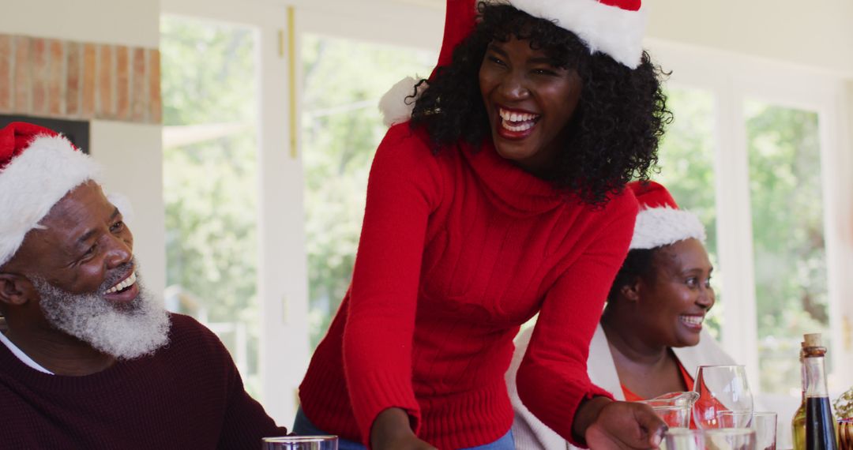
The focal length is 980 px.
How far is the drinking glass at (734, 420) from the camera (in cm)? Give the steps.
Endpoints: (716, 419), (752, 419)
True size ~ 5.0 cm
Size in the image = 752 - 716 = 36 px
Depth = focal length * true size / size in the image = 980 * 5.0 / 36 = 136.1 cm
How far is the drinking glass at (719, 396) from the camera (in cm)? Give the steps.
Endpoints: (723, 365), (723, 428)
True size ~ 9.6 cm
Size in the image = 428 - 365 = 63 px
Depth = focal length * true size / size in the image = 980 * 9.6 / 63 = 149.3 cm
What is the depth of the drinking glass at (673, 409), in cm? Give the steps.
Endpoints: (641, 401), (698, 398)
True size ~ 7.7 cm
Size in the image = sqrt((698 - 641)**2 + (401 - 398)**2) = 57 px
Depth = focal length * true size / size in the image = 980 * 7.7 / 57 = 132.4 cm
